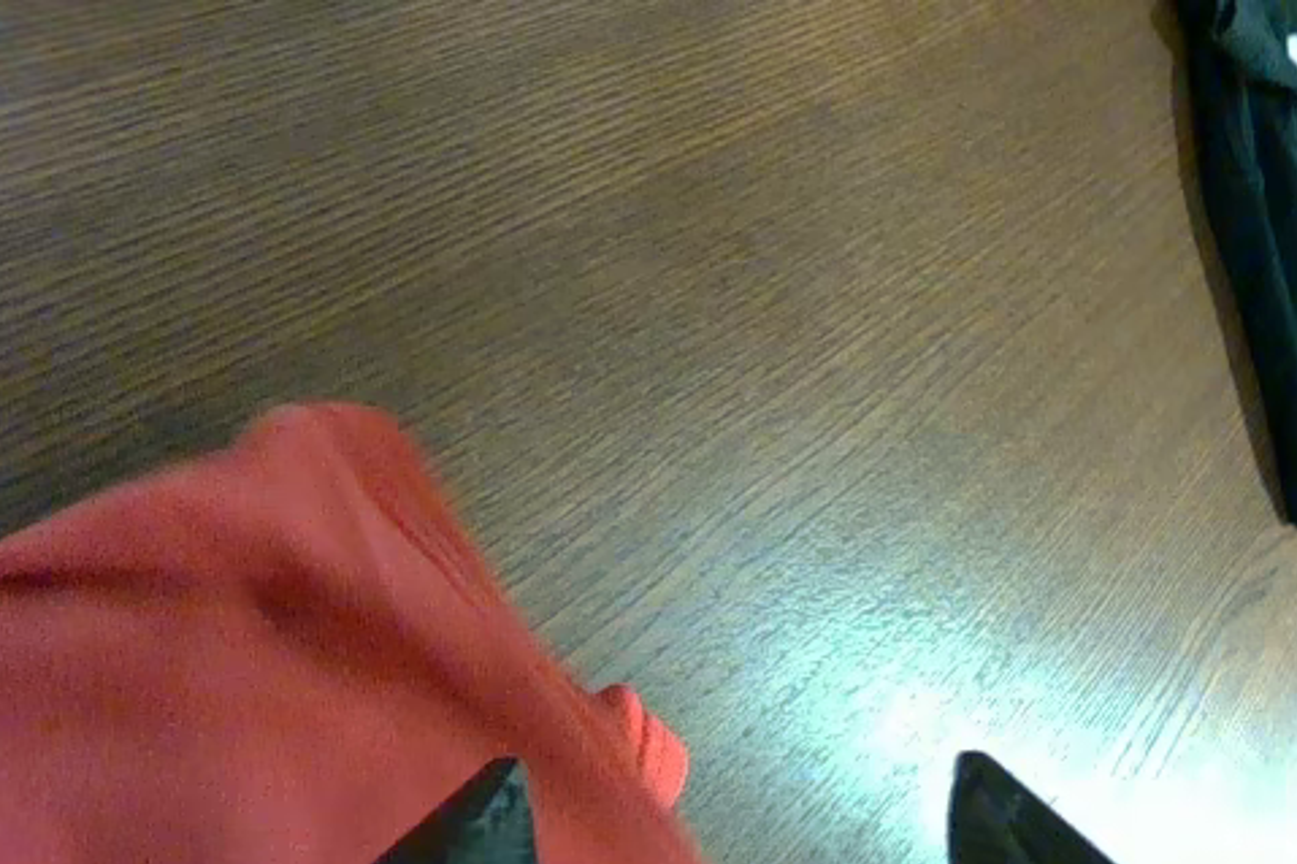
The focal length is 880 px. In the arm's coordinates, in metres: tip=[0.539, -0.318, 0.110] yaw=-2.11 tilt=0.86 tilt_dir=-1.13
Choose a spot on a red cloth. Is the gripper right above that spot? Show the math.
Red cloth: at (223, 667)
Where the gripper would land: (460, 741)
Offset right in the picture ≈ -0.046 m
Offset up in the picture ≈ 0.014 m
Picture right, in the arm's axes = (cos(yaw), sin(yaw)) = (cos(-2.11), sin(-2.11)) = (-0.513, -0.858)
Picture up, in the arm's axes = (-sin(yaw), cos(yaw)) = (0.858, -0.513)
Move = offset right * picture right + offset up * picture up = -0.046 * (-0.513, -0.858) + 0.014 * (0.858, -0.513) = (0.036, 0.032) m
Target = tip + move = (0.539, -0.318) + (0.036, 0.032) = (0.575, -0.286) m
Length of the move = sqrt(0.036^2 + 0.032^2) = 0.048 m
Lined up (within 0.02 m)? 0.048 >= 0.02, so no
